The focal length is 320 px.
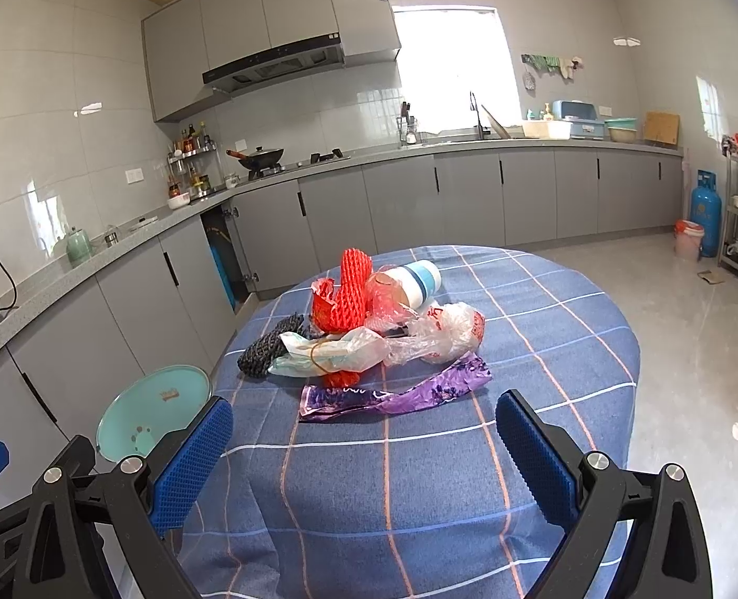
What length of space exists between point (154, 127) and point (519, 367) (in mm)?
2547

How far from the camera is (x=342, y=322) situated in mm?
353

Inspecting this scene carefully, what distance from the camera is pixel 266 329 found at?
19.47 inches

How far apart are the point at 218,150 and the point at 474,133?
6.483ft

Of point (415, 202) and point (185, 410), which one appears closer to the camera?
point (185, 410)

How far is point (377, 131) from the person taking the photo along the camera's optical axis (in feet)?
7.112

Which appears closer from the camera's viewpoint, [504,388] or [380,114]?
[504,388]

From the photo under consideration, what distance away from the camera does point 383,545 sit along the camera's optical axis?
0.626ft

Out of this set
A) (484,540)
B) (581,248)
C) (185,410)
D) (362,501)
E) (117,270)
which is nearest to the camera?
(484,540)

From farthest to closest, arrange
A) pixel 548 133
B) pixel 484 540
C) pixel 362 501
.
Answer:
pixel 548 133 → pixel 362 501 → pixel 484 540

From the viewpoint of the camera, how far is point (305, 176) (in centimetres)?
177.4

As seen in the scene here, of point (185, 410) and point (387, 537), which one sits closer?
point (387, 537)

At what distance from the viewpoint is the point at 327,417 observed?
0.996ft

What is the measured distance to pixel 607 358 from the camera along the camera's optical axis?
0.940ft

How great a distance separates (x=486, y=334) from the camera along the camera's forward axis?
0.397m

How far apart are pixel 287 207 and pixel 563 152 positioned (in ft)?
6.037

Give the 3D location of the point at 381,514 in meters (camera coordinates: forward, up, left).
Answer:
(0.206, -0.162, -0.011)

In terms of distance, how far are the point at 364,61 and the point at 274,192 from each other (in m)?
1.163

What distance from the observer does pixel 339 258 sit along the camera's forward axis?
79.36 inches

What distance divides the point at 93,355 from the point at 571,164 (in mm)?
2636

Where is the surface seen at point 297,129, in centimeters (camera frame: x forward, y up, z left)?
(211.9, 125.6, 52.2)

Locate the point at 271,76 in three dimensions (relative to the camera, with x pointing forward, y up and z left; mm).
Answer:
(1901, 1643, 700)

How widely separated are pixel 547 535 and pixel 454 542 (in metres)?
0.076
